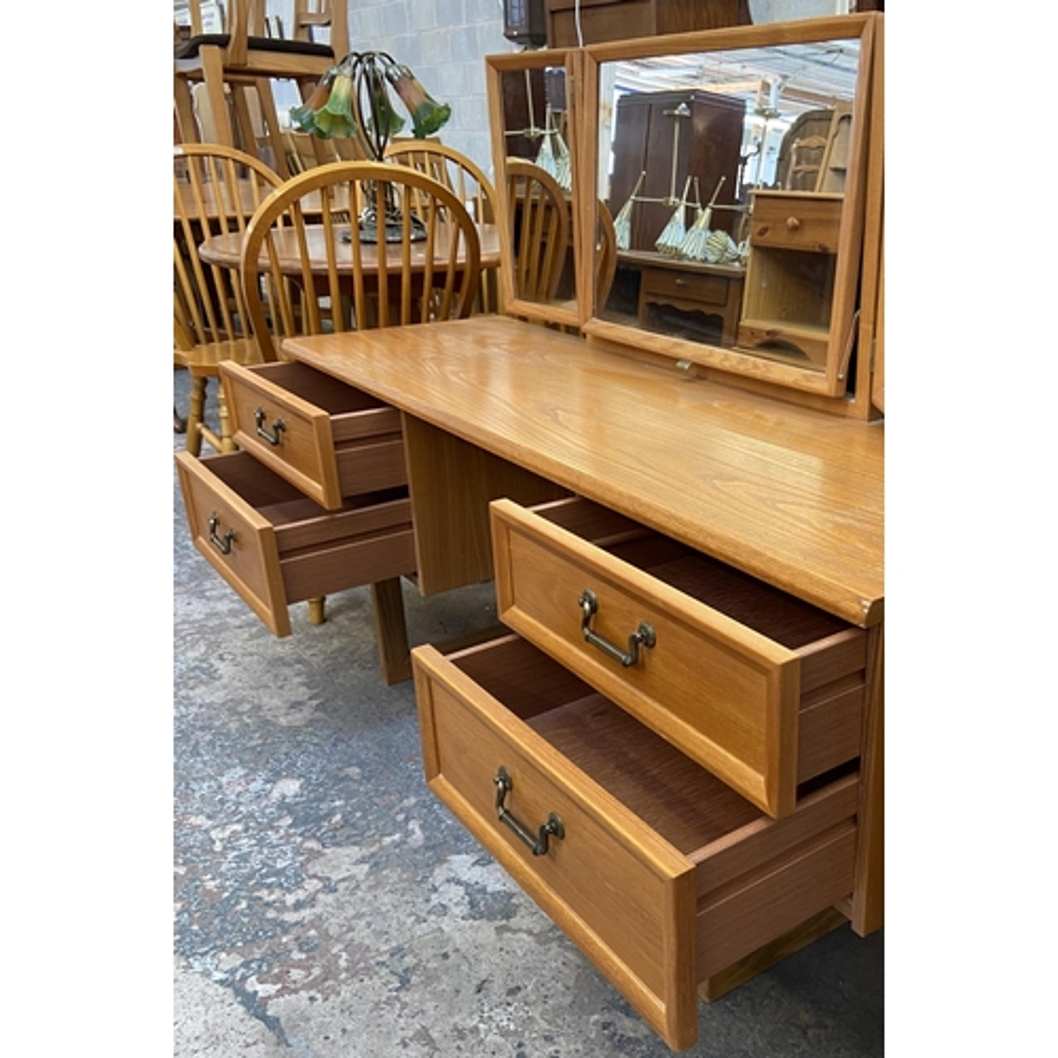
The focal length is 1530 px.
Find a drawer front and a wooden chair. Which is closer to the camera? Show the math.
Drawer front: at (621, 826), depth ≈ 154.0 cm
Wooden chair: at (360, 280), depth ≈ 287.6 cm
Compare the depths: 154.0 < 287.6
Closer: drawer front
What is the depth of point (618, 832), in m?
1.537
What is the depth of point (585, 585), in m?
1.690
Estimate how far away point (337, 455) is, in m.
2.261
